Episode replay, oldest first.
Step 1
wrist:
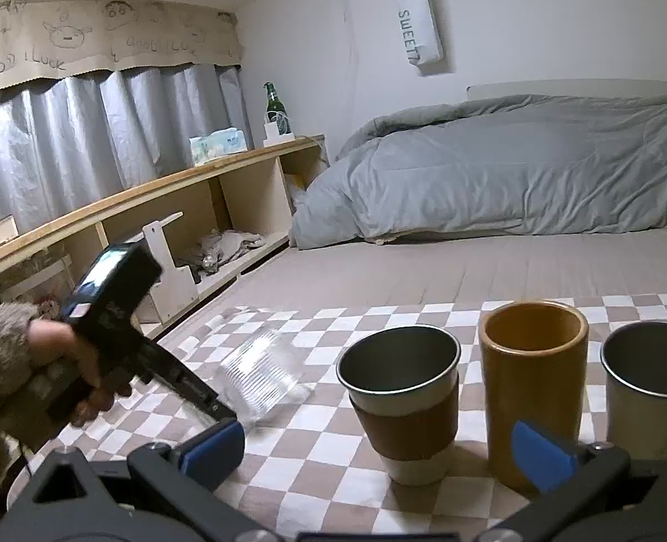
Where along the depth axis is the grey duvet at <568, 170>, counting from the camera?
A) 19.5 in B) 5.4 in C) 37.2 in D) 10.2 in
C

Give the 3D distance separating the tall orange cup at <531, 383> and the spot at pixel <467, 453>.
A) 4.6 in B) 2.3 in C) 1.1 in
A

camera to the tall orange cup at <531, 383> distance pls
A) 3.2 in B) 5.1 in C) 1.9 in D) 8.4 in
D

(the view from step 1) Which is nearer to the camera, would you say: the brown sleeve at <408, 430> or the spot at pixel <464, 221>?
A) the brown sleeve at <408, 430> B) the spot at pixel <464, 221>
A

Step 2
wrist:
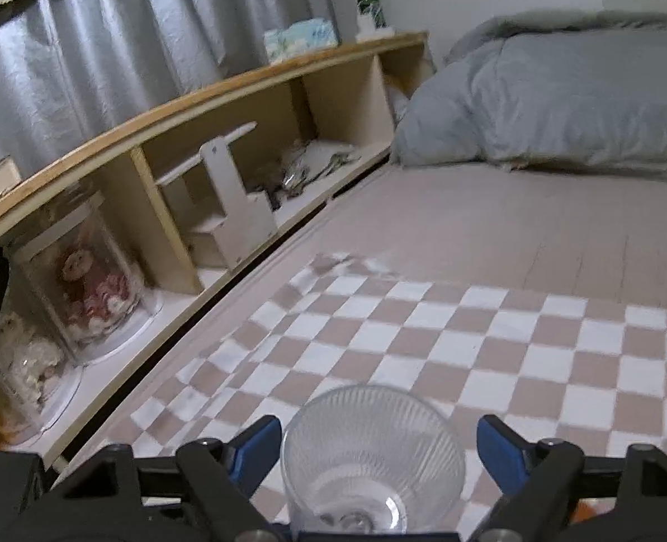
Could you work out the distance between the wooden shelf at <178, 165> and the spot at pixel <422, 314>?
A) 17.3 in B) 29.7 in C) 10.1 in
A

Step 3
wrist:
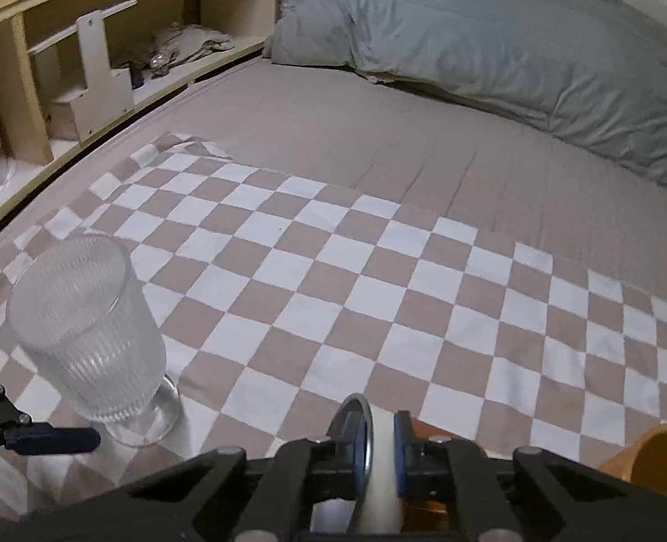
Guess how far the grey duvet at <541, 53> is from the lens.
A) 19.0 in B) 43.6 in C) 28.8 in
C

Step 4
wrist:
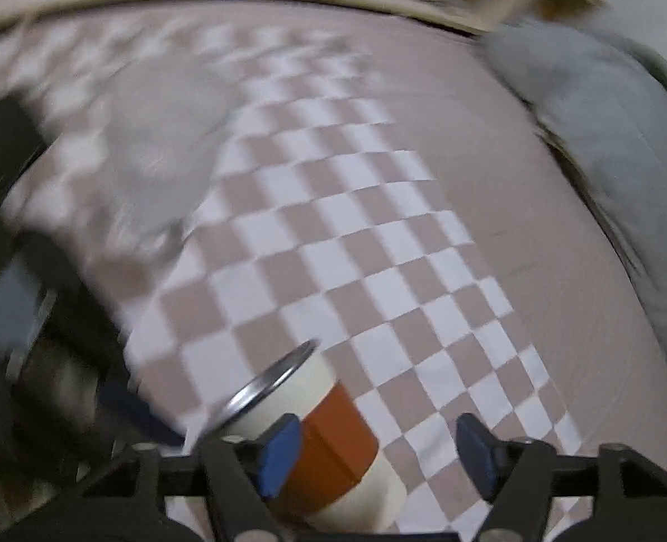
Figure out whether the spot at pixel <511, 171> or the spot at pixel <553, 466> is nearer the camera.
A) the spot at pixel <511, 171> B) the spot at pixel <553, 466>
B

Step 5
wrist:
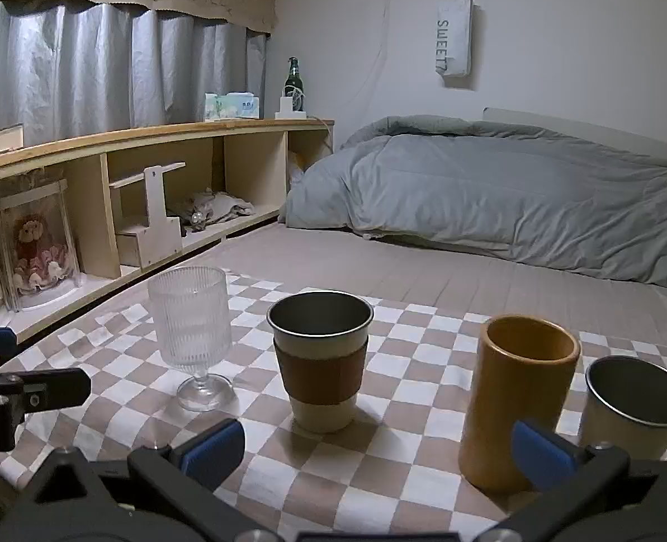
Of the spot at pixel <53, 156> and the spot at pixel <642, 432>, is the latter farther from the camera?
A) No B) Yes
A

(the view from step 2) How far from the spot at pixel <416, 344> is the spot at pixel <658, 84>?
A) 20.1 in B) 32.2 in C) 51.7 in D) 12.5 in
B

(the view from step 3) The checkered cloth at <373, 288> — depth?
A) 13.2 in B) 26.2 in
A

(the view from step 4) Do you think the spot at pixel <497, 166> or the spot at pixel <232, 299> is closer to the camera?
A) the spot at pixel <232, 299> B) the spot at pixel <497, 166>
A

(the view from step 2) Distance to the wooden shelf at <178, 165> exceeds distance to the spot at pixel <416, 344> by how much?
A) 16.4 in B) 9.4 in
B

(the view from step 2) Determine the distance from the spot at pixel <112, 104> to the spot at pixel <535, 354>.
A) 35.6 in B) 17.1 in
A

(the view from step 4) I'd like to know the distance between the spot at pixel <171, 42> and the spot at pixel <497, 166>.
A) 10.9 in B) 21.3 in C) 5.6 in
B

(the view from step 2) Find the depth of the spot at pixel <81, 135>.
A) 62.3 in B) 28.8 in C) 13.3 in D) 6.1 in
B

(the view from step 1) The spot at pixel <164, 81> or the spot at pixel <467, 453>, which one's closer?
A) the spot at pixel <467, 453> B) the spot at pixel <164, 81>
A

